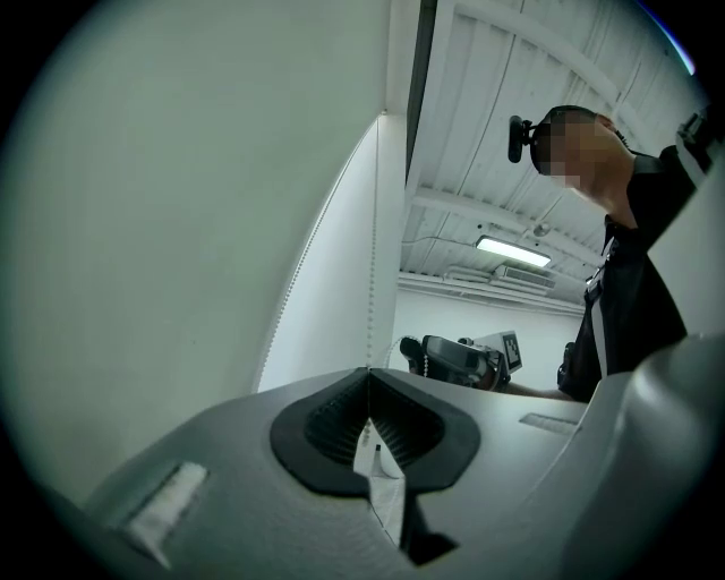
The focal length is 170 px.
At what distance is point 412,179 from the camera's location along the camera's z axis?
1338 mm

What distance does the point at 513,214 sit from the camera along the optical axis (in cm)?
146.3

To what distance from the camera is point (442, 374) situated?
221 mm

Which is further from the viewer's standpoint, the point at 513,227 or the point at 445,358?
the point at 513,227

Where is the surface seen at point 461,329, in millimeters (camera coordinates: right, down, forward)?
(1667, 726, 2632)

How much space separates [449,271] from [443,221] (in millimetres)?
964

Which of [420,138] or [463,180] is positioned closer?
[420,138]

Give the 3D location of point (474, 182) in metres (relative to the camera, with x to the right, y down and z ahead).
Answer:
(1.089, -1.022, 1.361)

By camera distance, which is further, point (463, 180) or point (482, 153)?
point (463, 180)

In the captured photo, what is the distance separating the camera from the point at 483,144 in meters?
1.02

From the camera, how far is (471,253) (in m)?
2.20

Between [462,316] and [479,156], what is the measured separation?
239.7cm

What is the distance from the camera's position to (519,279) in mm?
2136

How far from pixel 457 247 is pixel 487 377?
2399mm

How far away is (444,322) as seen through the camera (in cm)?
269.5

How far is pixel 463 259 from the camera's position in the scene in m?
2.37

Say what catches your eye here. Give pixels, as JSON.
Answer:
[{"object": "chain", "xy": [372, 283]}]

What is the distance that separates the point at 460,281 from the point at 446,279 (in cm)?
23.4
